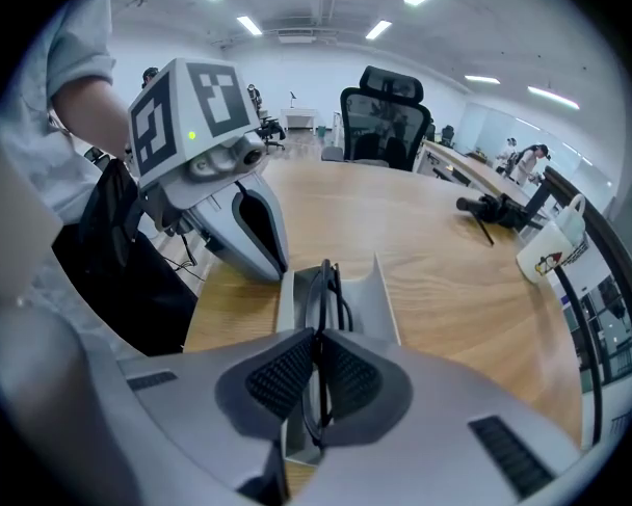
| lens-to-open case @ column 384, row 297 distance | 167 millimeters |
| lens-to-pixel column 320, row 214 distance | 257 millimeters |
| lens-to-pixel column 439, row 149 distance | 939 millimeters |
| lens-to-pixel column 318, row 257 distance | 201 millimeters |
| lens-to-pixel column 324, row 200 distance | 285 millimeters |
